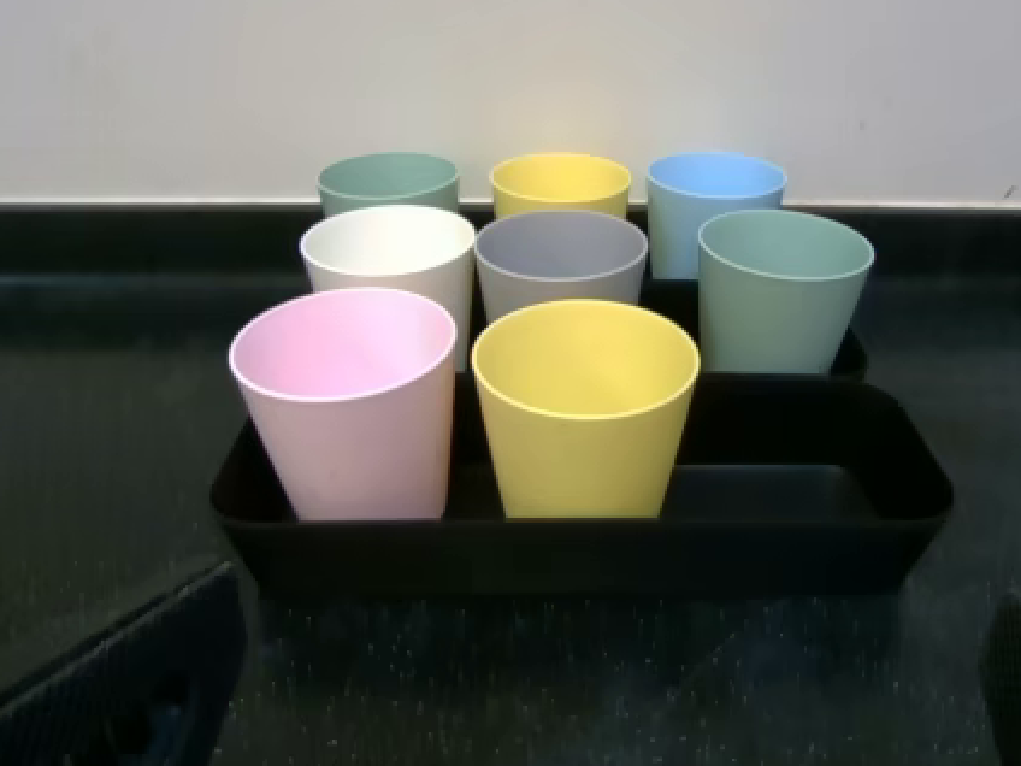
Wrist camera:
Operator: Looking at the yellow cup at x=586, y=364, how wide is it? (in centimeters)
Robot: 6.6 cm.
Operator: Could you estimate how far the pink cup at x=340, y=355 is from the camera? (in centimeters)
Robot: 29.1 cm.
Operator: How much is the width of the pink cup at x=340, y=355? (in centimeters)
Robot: 6.5 cm.
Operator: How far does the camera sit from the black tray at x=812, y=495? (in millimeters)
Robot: 337 mm.
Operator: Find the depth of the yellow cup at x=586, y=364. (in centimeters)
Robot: 29.6 cm.
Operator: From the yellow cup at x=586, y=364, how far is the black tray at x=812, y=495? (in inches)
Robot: 4.7 in.
